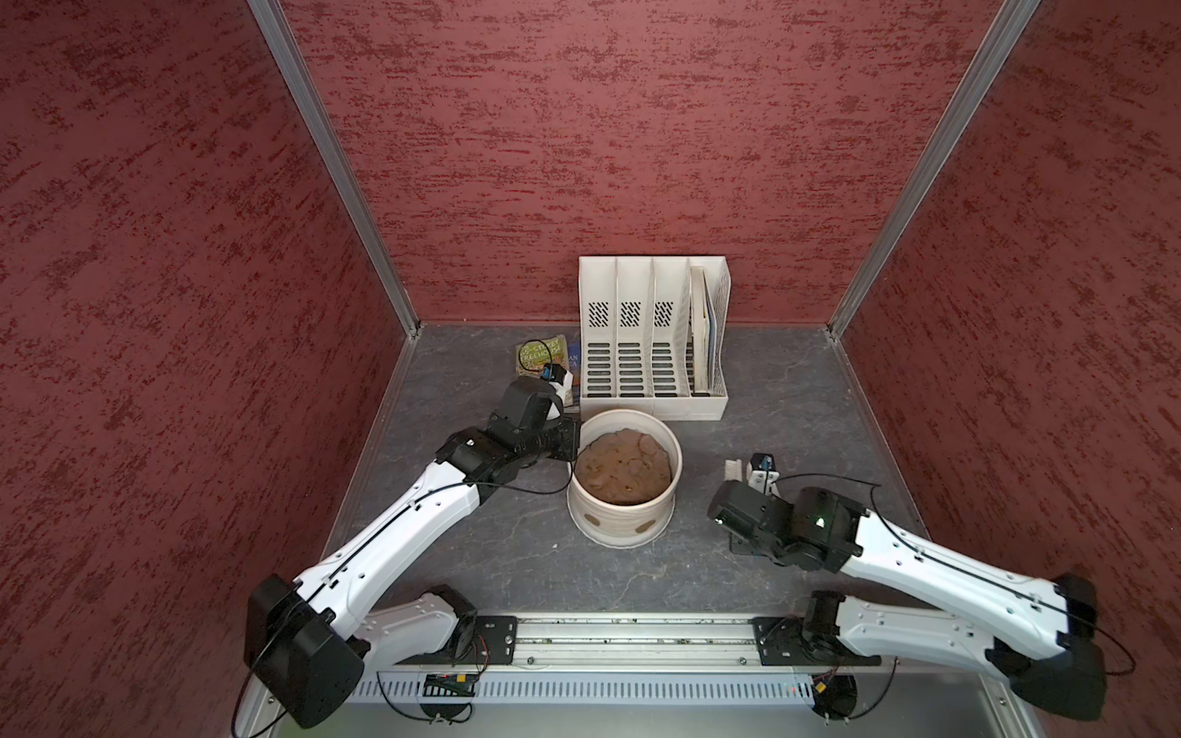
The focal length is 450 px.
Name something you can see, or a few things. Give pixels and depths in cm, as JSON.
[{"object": "aluminium mounting rail", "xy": [552, 649], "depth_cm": 75.3}, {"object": "white file organizer rack", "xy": [655, 331], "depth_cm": 116.4}, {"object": "books in organizer", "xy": [703, 324], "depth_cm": 91.8}]
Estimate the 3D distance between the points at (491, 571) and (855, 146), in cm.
108.8
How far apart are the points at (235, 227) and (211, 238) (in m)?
0.052
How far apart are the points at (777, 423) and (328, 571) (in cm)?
91.6
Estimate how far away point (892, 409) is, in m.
1.041
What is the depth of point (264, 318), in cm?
73.5
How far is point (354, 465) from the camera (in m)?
1.012
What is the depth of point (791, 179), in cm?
94.8
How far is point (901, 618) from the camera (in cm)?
57.8
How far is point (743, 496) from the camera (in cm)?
56.0
